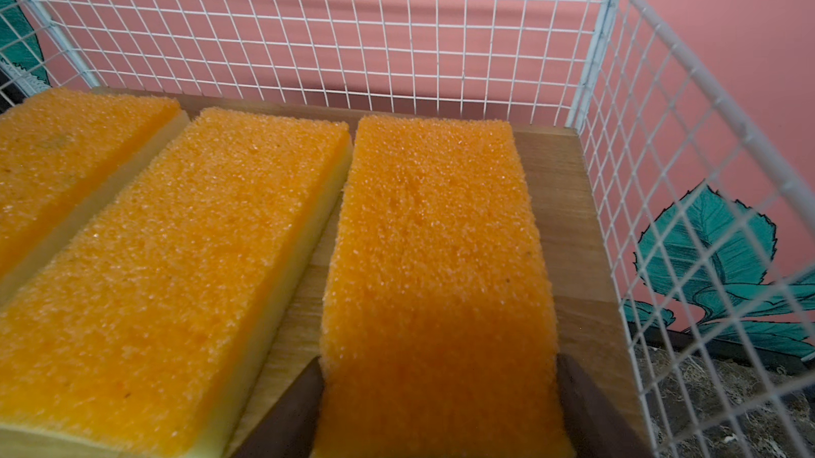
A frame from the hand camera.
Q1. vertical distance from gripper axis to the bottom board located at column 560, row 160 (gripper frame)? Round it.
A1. Approximately 2 cm up.

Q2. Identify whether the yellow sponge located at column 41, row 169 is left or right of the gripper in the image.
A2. Looks like left.

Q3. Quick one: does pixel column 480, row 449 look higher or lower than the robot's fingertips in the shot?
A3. Pixel column 480, row 449 is lower in the shot.

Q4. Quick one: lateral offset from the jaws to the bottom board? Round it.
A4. It's 6 cm to the right.

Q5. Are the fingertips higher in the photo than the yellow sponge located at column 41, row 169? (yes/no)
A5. No.

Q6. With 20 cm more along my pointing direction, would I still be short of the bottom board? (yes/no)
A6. No

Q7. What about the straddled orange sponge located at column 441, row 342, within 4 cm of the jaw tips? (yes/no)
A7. Yes

